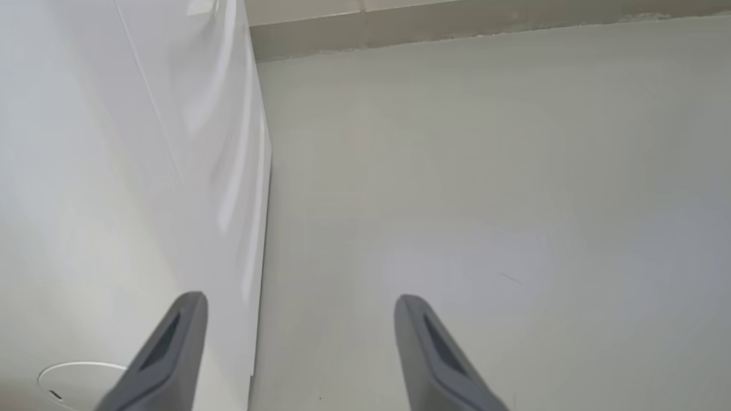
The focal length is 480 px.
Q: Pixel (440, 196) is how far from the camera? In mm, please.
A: Depth: 623 mm.
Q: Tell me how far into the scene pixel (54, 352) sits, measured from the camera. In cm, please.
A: Depth: 30.0 cm.
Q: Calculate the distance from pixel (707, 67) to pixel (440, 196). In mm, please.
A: Looks like 520 mm.
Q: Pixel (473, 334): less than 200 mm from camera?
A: No
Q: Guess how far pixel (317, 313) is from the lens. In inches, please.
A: Maybe 19.5 in.
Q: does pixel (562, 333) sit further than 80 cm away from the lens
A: No
